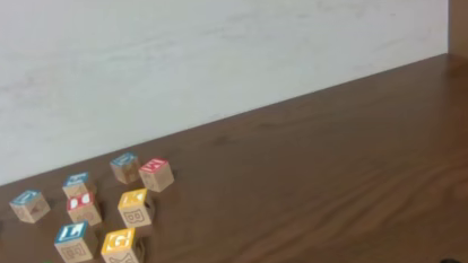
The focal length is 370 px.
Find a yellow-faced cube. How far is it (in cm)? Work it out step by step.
Position in the image: (122, 250)
Edges: (103, 256), (143, 246)
Size in pixels = sqrt((143 - 103)^2 + (256 - 246)^2) = 41 px
Actual size ≈ 3.8 cm
Depth = focal length * actual size / size in pixels = 370 * 3.8 / 41 = 34.3 cm
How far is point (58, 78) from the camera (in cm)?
54.7
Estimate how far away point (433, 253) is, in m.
0.305
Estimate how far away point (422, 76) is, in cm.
63.5
